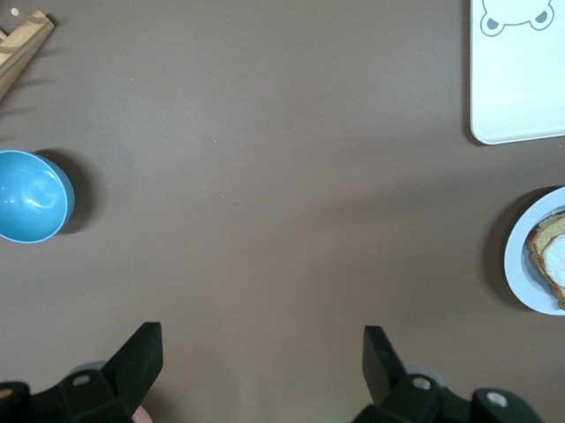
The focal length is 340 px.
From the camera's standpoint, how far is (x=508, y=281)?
54.7 centimetres

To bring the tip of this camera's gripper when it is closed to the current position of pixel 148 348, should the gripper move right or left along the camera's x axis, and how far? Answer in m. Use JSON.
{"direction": "left", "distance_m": 0.044}

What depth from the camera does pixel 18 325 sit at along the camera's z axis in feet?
1.92

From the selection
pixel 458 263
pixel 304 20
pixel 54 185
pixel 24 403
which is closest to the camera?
pixel 24 403

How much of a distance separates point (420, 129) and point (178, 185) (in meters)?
0.38

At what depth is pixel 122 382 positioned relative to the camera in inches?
4.53

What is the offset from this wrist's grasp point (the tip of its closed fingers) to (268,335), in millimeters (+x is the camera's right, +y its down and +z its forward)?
(-18, 147, 432)

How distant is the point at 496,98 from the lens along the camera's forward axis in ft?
1.67

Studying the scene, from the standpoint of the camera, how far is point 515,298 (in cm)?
58.9

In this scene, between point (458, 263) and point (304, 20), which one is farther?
point (458, 263)

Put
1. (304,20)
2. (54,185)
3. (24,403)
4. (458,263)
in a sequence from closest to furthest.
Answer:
(24,403) → (304,20) → (54,185) → (458,263)

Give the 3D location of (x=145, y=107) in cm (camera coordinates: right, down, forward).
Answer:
(-20.9, -16.2, 50.8)

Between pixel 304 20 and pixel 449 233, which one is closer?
pixel 304 20

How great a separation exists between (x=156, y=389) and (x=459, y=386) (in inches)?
21.87

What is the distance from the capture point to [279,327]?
1.945 ft

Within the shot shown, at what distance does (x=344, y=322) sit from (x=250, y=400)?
230 millimetres

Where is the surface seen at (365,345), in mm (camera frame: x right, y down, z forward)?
(35, 56, 147)

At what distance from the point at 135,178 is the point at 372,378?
0.49 meters

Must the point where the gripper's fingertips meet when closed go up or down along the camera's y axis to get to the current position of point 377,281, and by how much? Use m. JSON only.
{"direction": "down", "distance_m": 0.049}

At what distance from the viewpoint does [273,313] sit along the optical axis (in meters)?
0.59

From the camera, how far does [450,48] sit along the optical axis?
497mm

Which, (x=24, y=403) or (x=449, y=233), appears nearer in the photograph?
(x=24, y=403)

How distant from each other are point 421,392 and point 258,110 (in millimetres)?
469

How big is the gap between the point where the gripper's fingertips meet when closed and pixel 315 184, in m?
0.39

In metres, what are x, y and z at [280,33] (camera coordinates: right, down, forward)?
(-0.007, -0.261, 0.489)

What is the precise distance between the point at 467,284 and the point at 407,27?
0.42 m

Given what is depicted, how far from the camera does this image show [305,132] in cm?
52.0
